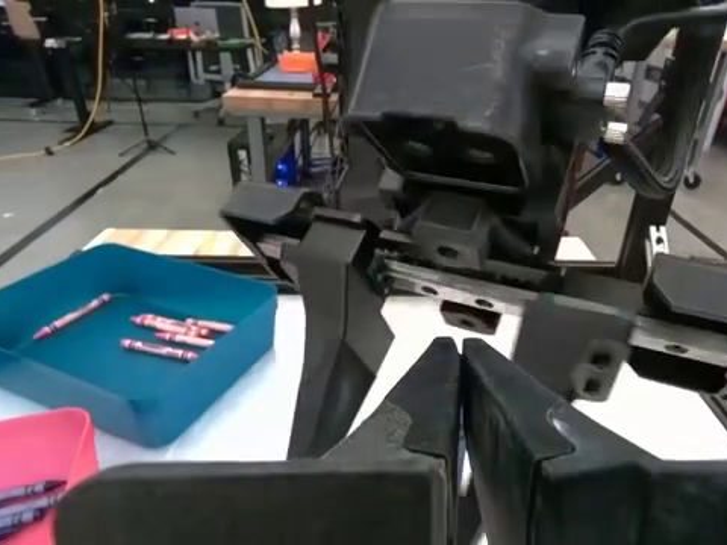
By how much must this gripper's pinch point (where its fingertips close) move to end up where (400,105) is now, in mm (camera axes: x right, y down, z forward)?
(-11, -66, 26)

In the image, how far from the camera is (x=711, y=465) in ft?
0.107

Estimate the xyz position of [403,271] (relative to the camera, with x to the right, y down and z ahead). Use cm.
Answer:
(1.7, 0.0, 20.2)

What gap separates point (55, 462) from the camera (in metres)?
0.393

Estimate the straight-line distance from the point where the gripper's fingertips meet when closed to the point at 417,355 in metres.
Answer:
0.455

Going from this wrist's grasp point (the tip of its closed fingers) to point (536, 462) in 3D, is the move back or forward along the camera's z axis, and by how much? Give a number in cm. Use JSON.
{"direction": "back", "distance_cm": 5.2}

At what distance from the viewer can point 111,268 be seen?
633 mm

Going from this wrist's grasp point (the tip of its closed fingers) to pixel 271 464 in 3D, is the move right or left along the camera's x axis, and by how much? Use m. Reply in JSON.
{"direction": "left", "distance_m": 0.028}

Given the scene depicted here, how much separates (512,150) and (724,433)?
464 mm

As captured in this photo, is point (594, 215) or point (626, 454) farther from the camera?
point (594, 215)

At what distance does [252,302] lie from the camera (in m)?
0.565

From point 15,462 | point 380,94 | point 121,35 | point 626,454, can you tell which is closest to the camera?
point 626,454

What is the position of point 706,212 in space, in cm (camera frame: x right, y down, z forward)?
(239.7, -42.0, 318.7)

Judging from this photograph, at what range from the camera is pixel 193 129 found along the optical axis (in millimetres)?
4584

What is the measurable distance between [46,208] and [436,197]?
337.0 centimetres

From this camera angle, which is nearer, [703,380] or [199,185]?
[703,380]

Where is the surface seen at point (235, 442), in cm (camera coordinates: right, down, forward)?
(-11.4, 15.3, 45.2)

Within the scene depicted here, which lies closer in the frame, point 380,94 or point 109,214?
point 380,94

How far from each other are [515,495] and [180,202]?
3230 millimetres

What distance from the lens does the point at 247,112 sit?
1873 mm

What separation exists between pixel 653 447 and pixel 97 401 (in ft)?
1.602

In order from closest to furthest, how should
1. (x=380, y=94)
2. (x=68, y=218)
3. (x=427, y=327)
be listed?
(x=380, y=94)
(x=427, y=327)
(x=68, y=218)

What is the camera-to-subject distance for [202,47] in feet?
13.183

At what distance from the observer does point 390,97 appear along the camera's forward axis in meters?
0.136

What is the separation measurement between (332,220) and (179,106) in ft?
16.601

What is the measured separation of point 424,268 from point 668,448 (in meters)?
0.381

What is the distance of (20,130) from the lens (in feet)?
14.391
